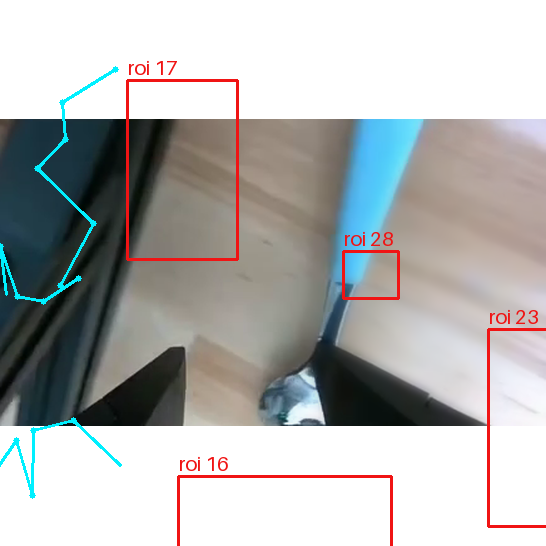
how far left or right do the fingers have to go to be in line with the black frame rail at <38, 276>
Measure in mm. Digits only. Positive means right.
-44
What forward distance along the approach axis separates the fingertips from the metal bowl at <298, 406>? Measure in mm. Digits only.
10
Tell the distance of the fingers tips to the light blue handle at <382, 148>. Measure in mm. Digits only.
60
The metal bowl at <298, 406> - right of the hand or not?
Yes.
